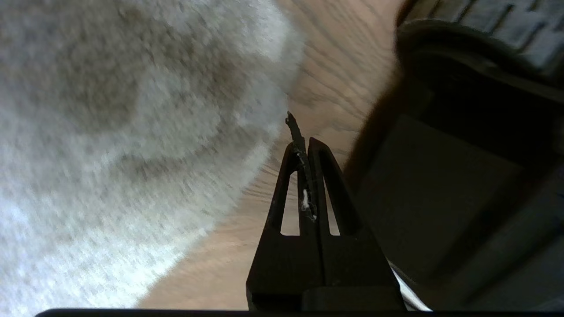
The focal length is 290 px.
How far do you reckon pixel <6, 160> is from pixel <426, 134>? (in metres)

0.318 metres

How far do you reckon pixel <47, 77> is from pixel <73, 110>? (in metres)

0.016 metres

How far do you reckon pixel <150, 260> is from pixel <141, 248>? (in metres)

0.018 metres

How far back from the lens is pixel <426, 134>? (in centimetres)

29.8 centimetres

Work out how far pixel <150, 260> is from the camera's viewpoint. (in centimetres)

19.9 centimetres

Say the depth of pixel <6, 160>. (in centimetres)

10.8 centimetres

